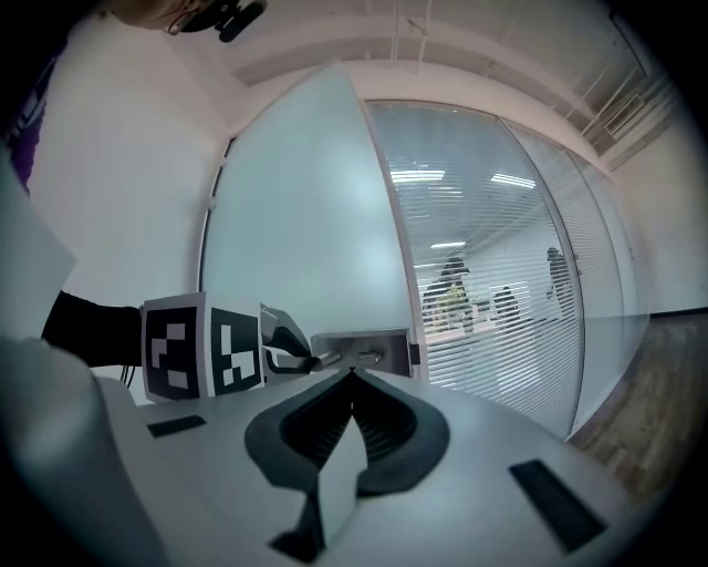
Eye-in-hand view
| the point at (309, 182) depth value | 67cm |
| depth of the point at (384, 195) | 63cm |
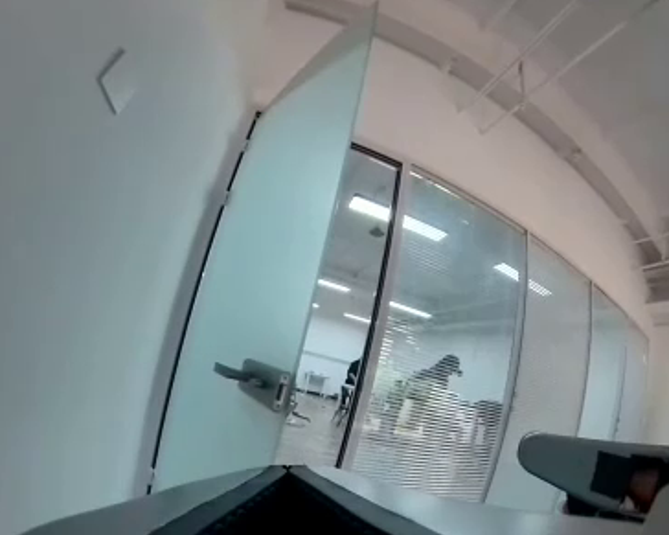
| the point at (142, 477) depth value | 83cm |
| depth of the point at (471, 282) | 168cm |
